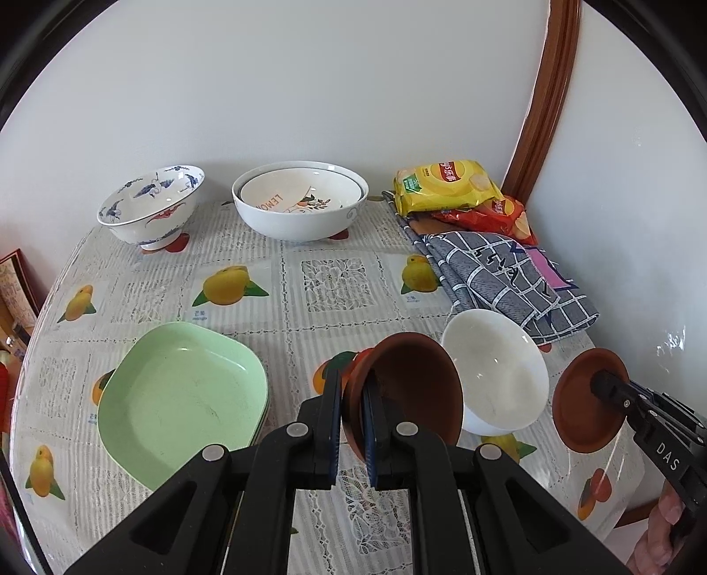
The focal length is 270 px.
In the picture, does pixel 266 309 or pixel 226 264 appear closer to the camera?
pixel 266 309

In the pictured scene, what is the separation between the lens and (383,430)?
0.078m

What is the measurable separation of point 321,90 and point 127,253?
0.412 meters

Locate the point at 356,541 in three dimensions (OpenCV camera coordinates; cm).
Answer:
(0.6, 17.9, 15.2)

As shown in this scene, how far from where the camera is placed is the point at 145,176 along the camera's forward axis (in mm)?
327

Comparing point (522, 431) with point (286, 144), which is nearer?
point (522, 431)

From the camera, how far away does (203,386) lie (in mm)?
205

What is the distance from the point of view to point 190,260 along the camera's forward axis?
32.1 cm

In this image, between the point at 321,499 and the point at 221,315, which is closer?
the point at 321,499

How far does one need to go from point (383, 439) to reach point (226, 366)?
0.186 meters

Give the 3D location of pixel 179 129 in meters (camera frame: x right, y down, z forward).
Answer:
(-0.287, -0.301, 0.318)

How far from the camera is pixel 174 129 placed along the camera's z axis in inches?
12.37

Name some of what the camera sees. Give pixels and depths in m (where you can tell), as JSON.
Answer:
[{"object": "blue-patterned bowl", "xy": [150, 208]}, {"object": "brown bowl", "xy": [411, 389], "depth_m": 0.139}, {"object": "white bowl", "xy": [499, 376], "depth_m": 0.252}]

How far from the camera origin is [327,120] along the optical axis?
0.391m

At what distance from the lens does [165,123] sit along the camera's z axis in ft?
0.982

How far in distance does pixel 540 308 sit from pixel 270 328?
35.2 cm

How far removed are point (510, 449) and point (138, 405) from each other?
0.356 m

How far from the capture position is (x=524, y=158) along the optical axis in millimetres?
482
